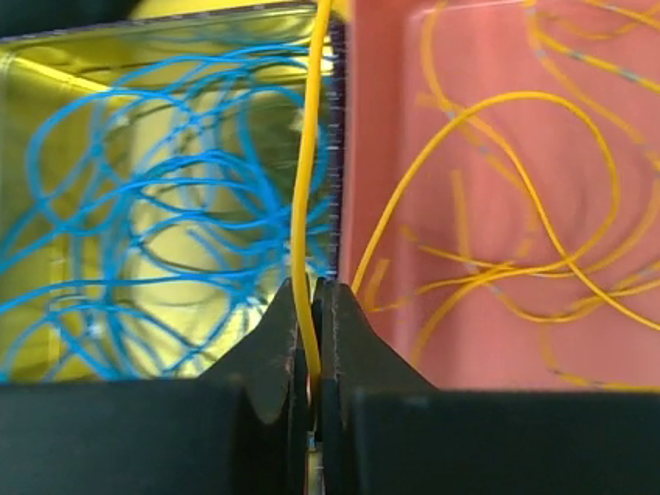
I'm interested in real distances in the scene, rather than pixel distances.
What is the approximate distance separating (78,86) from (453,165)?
0.180 metres

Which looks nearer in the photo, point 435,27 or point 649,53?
point 649,53

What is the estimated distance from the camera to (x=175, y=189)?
28.1 cm

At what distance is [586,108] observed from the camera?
0.224 meters

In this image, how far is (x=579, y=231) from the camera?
22.4cm

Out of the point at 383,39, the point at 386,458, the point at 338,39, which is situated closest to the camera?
the point at 386,458

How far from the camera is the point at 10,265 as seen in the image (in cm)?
27.4

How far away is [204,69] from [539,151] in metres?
0.143

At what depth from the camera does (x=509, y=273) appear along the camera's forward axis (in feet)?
0.756

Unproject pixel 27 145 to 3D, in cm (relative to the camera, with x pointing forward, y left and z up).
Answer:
(27.6, 13.8, 4.7)

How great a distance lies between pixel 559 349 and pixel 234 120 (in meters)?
0.163

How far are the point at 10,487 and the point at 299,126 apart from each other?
23.5 centimetres

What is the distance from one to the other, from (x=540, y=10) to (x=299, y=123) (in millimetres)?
105

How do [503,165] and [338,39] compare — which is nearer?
[338,39]

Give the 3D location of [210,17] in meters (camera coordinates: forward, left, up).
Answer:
(0.215, 0.043, 0.082)

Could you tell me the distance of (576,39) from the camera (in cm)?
22.5

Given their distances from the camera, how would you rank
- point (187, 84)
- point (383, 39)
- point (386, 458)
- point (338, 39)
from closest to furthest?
point (386, 458)
point (338, 39)
point (383, 39)
point (187, 84)

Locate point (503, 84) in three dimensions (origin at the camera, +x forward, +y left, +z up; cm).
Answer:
(23.5, -6.8, 6.4)

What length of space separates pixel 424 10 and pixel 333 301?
0.540ft

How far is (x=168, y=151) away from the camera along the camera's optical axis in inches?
11.00

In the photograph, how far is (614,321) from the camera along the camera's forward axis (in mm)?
219

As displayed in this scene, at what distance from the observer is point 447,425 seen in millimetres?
33

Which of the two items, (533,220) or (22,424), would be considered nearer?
(22,424)
